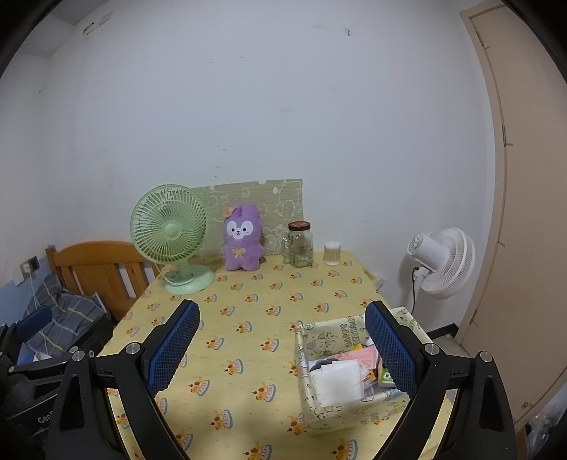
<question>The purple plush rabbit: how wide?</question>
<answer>The purple plush rabbit has a width of 11.9 centimeters.</answer>
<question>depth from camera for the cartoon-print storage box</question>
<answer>Seen from the camera, the cartoon-print storage box lies at a depth of 32.6 centimeters.</answer>
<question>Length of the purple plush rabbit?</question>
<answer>From one end to the other, the purple plush rabbit is roughly 22.2 centimeters.</answer>
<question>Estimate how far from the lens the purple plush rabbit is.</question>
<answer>The depth of the purple plush rabbit is 70.9 centimeters.</answer>
